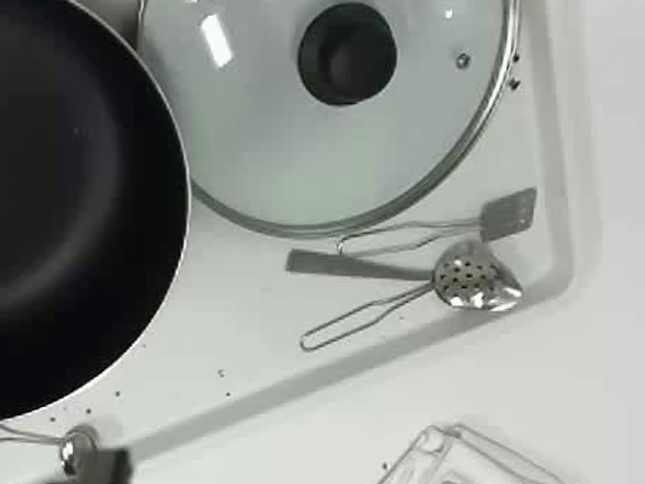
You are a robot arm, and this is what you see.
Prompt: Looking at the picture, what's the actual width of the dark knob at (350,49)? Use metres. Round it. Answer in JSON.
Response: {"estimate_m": 0.06}

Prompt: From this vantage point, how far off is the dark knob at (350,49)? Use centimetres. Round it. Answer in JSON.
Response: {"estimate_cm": 60}

